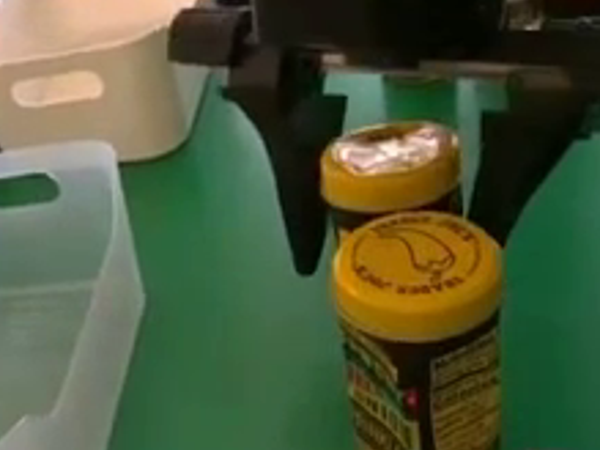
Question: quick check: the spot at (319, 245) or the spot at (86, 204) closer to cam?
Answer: The spot at (319, 245).

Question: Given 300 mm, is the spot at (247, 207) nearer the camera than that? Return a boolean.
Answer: False

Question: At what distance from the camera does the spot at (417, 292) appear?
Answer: 259 mm.

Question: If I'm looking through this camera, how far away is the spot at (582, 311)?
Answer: 397 mm.

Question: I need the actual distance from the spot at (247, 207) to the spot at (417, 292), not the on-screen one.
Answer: 249 mm.

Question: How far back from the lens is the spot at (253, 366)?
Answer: 400 mm.

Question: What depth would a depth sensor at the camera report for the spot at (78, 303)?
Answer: 451 mm.

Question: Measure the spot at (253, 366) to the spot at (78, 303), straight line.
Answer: 110 mm.

